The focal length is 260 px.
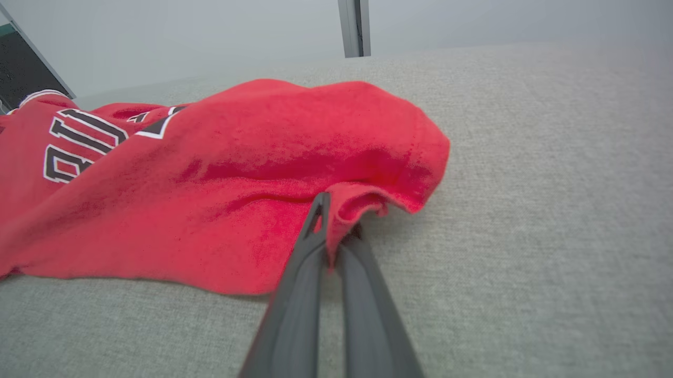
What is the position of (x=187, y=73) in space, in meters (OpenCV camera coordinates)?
(-0.420, -0.321, 0.722)

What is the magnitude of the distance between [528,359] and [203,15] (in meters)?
0.807

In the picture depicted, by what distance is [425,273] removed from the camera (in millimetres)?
121

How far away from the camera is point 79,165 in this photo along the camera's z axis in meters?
0.174

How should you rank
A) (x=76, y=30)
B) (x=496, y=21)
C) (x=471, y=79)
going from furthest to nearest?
(x=76, y=30) → (x=496, y=21) → (x=471, y=79)

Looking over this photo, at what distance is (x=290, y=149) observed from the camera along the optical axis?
0.124m

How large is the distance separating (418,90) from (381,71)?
0.221 ft

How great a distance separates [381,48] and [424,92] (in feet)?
1.419

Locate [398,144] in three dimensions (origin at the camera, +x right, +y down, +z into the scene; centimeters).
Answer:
(2.8, -1.9, 11.6)

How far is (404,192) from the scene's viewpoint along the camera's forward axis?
0.127m

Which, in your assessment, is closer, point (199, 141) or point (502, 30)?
point (199, 141)

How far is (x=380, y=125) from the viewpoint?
0.118 meters

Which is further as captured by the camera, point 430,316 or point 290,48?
point 290,48

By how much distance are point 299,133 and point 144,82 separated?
91.4 cm

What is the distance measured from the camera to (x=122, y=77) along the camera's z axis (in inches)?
30.49

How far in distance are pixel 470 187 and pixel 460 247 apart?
0.041m

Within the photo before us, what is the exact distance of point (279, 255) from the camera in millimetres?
124

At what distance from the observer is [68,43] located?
0.717 m

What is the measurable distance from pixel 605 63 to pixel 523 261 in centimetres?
26.6

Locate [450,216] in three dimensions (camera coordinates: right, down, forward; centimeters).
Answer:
(6.2, 1.6, 13.8)

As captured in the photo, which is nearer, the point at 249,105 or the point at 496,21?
the point at 249,105

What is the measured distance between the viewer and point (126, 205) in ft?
0.476

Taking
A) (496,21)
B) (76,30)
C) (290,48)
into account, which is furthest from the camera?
(76,30)
